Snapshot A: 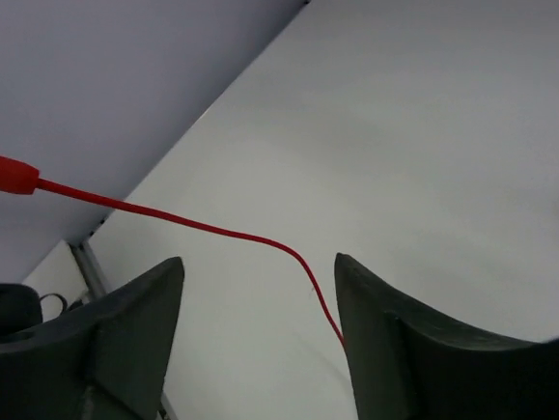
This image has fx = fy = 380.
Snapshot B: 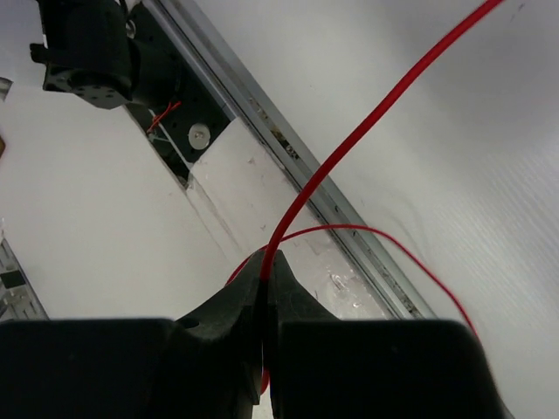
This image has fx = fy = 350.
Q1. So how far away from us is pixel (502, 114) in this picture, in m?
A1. 0.254 m.

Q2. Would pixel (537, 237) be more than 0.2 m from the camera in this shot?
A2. Yes.

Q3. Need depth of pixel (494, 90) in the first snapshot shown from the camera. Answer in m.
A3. 0.406 m.

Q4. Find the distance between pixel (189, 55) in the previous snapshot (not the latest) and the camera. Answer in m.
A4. 0.710 m.

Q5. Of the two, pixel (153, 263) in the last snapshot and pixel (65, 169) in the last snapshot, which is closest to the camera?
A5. Pixel (153, 263) in the last snapshot.

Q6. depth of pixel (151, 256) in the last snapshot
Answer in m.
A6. 0.445 m.

